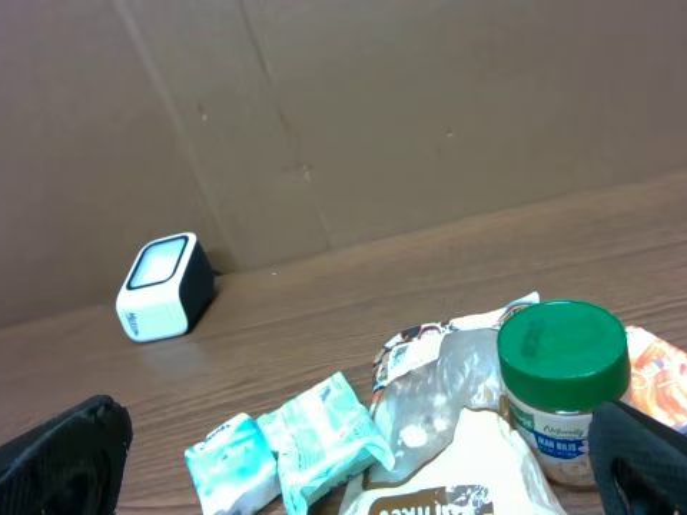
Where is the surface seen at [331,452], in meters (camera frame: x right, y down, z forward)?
(-0.007, 0.123, 0.293)

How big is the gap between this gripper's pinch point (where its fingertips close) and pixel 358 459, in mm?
208

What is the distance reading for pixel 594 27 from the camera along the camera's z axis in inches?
18.91

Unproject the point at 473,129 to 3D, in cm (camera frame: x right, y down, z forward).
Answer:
(15.7, -15.4, 55.1)

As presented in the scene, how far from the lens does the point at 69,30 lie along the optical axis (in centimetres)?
57.9

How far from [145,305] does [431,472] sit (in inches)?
16.59

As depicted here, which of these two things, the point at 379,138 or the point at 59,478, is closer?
the point at 59,478

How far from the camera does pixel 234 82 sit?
1.881 ft

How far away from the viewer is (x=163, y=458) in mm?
385

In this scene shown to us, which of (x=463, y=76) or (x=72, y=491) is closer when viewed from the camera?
(x=72, y=491)

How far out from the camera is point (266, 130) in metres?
0.596

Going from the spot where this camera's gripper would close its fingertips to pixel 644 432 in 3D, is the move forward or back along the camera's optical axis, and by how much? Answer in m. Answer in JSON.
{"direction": "back", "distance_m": 0.019}

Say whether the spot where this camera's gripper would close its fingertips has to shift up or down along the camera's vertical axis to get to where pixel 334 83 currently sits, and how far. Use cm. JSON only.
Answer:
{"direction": "up", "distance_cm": 24.2}

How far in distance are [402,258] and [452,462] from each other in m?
0.340

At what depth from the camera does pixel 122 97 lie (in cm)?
60.7

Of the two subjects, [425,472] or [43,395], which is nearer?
[425,472]

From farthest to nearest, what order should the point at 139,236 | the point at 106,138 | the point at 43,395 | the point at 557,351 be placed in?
1. the point at 139,236
2. the point at 106,138
3. the point at 43,395
4. the point at 557,351

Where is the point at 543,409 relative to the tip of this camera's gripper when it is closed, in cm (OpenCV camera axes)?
(9.6, 4.3, 13.4)

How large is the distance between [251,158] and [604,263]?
436 millimetres

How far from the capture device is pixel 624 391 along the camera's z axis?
223 millimetres

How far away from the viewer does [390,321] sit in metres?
0.453

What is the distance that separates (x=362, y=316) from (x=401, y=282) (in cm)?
6.5

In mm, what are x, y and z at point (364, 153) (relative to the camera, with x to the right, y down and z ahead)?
(27, -131, 587)

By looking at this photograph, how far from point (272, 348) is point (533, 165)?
0.376m

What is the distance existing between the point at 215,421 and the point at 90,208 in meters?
0.443

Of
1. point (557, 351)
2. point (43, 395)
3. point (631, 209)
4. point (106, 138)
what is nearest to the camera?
point (557, 351)

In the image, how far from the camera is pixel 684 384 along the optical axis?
25.3 cm
